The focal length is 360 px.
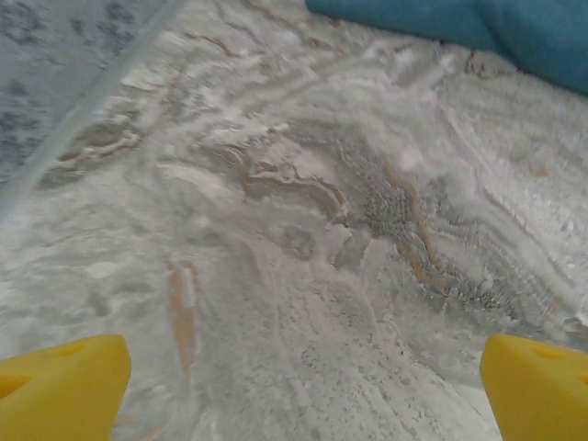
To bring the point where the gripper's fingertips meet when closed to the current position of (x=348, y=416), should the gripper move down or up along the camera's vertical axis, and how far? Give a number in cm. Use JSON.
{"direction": "down", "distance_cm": 4.5}

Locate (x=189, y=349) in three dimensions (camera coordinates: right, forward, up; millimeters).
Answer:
(-49, 160, -57)

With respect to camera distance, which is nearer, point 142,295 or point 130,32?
point 142,295

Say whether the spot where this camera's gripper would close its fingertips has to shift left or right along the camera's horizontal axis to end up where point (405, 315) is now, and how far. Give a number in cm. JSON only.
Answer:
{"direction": "right", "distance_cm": 4.7}

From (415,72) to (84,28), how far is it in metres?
0.232

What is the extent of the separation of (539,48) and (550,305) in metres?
0.139

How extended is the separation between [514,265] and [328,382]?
4.01 inches

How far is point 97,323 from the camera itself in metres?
0.166

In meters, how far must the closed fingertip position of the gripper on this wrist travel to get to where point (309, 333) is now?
0.069

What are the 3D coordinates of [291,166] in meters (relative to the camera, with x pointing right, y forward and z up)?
(-0.004, 0.193, 0.029)

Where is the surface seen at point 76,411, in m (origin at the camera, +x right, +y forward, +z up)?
(-0.047, 0.075, -0.040)

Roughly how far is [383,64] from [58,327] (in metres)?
0.224

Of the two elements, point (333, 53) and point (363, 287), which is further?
point (333, 53)

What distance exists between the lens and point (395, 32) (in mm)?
227

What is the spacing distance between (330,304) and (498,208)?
0.097 metres

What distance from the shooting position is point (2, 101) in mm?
226

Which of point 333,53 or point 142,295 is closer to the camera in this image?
point 142,295

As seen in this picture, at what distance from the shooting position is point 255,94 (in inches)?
8.38

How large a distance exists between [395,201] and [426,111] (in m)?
0.060

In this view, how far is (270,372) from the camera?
6.10 inches

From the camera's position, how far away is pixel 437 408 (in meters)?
0.147

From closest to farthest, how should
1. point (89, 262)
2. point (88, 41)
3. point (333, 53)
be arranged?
point (89, 262) < point (333, 53) < point (88, 41)

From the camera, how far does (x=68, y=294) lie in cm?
17.2

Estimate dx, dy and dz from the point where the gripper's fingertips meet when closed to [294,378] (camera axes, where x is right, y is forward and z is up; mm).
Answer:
(-3, 61, -32)

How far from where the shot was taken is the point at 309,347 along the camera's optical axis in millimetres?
158

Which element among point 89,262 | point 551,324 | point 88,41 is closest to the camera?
point 551,324

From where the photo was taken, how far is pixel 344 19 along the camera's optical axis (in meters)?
0.232
